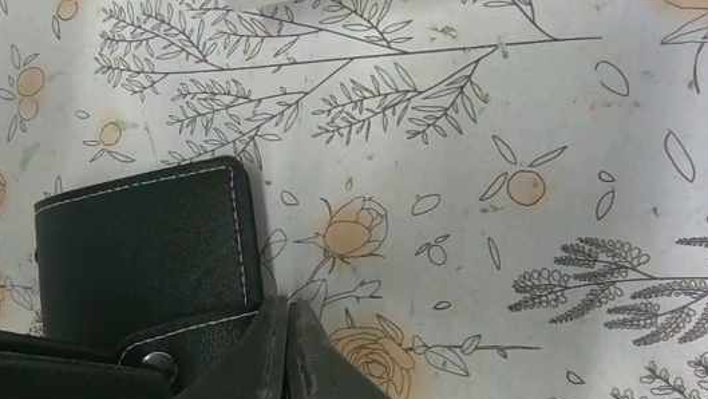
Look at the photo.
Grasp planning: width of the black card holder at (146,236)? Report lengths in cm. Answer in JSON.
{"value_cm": 4.3}
